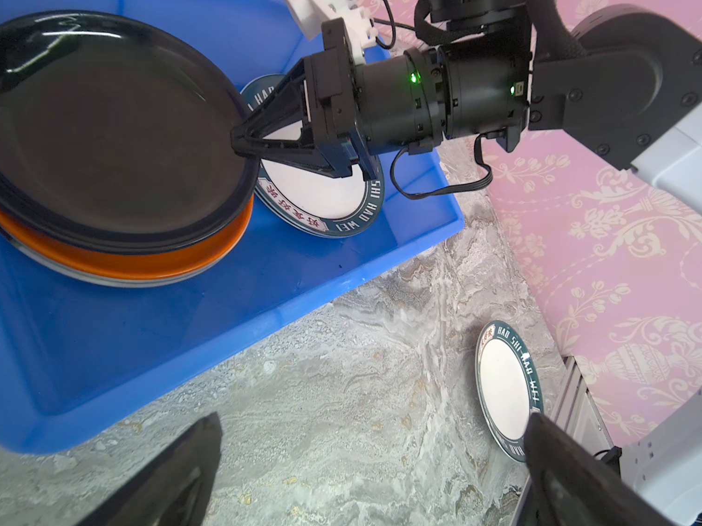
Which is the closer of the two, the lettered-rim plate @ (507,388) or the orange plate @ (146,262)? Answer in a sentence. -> Depth-wise, of the lettered-rim plate @ (507,388) and the orange plate @ (146,262), the nearer is the orange plate.
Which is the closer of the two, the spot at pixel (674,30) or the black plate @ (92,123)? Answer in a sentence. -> Depth-wise, of the spot at pixel (674,30) and the black plate @ (92,123), the nearer is the spot at pixel (674,30).
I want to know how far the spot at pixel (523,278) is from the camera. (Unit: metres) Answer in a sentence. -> Measured from the camera, the spot at pixel (523,278) is 0.639 metres away.
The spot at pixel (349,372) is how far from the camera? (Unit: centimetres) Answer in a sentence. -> The spot at pixel (349,372) has a depth from the camera of 31.7 centimetres.
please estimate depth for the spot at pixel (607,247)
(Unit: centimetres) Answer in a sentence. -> The depth of the spot at pixel (607,247) is 58.0 centimetres.
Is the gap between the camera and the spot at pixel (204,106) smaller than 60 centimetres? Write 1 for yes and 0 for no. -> 1
